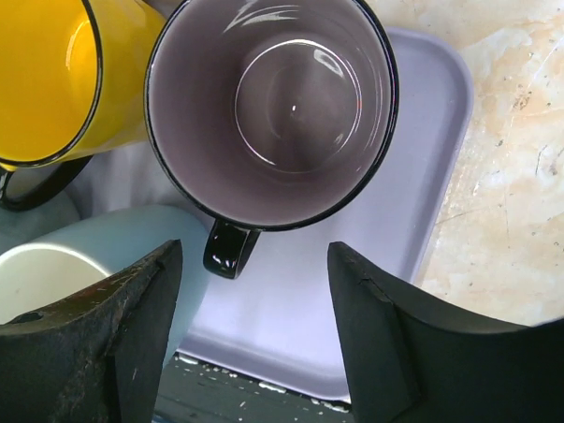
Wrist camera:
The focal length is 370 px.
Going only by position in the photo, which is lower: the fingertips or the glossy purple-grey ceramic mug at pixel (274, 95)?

the fingertips

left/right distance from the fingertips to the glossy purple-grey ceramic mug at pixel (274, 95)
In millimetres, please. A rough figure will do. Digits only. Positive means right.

9

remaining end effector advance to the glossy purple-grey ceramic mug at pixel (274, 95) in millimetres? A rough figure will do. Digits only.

84

